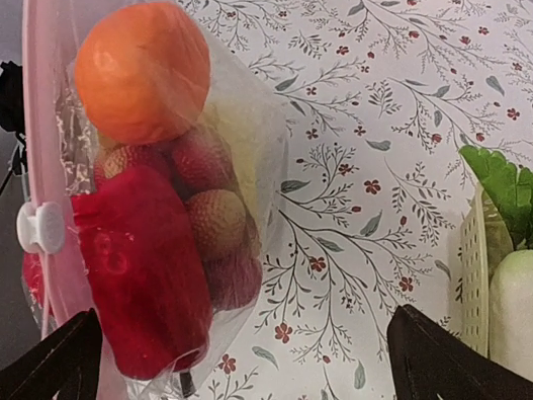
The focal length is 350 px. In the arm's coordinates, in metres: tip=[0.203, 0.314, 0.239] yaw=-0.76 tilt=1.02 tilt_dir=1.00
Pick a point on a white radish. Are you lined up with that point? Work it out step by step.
White radish: pixel (518, 323)
Spot straight below the gripper: (321, 336)
Error right in the image ~ 0.162 m
Error up in the image ~ -0.023 m, ignoring height (the point only appears above the landing spot because of the viewpoint)
Image right, in the arm's axes = (cos(yaw), sin(yaw)) = (cos(-0.76), sin(-0.76)) = (0.725, -0.689)
Image up, in the arm's axes = (-sin(yaw), cos(yaw)) = (0.689, 0.725)
Move = error right * image right + error up * image up = 0.162 * (0.725, -0.689) + (-0.023) * (0.689, 0.725) = (0.102, -0.128) m
New position = tip + move = (0.203, 0.314) + (0.102, -0.128) = (0.305, 0.186) m
Distance to move = sqrt(0.102**2 + (-0.128)**2) = 0.164 m
Lined up (within 0.02 m)? 0.164 >= 0.02, so no
